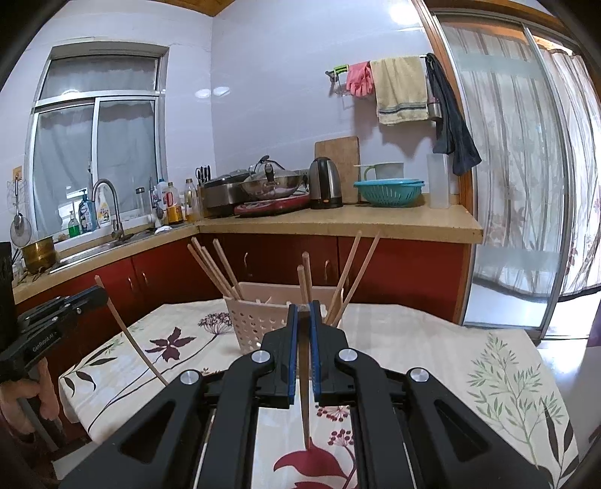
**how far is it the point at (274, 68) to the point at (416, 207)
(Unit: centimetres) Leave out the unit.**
124.4

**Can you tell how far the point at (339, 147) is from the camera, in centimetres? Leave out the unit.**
108.5

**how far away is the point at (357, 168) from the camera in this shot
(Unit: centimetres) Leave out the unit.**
104.7

